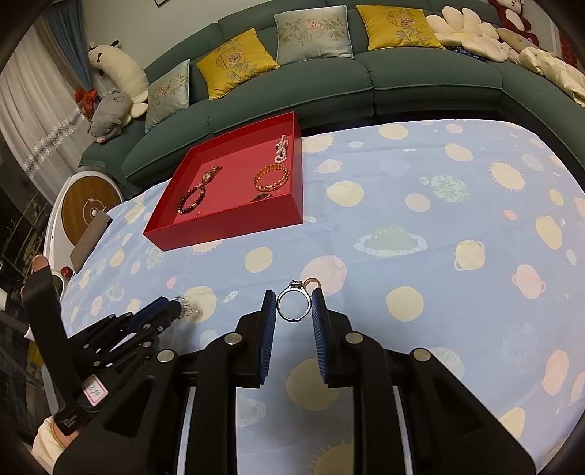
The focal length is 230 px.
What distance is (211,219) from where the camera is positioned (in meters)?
0.260

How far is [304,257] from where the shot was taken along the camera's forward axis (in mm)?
237

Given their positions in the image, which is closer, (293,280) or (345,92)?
(293,280)

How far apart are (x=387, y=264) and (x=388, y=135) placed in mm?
241

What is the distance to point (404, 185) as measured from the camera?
0.251m

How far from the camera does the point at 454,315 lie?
0.149 metres

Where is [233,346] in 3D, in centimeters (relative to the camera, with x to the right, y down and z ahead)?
(-2.2, 4.0, 7.3)

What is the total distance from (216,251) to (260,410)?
0.199 m

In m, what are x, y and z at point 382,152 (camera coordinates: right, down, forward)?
(0.134, -0.125, 0.300)

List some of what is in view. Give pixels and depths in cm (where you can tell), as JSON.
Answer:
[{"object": "silver ring", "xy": [293, 302]}, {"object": "red tray", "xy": [227, 228], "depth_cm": 27.6}, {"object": "brown block", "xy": [90, 238]}, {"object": "gold hoop earring", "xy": [312, 282]}, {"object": "round stool", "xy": [88, 208]}]

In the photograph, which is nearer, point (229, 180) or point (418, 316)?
point (418, 316)

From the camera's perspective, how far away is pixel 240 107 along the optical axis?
31.79 inches

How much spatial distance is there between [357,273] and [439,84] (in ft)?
2.970

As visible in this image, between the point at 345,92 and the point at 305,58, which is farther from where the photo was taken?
the point at 305,58

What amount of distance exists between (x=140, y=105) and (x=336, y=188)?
1.653 meters

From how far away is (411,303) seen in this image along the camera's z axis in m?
0.171

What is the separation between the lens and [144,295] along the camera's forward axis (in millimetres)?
282

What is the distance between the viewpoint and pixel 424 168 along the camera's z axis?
0.842 ft
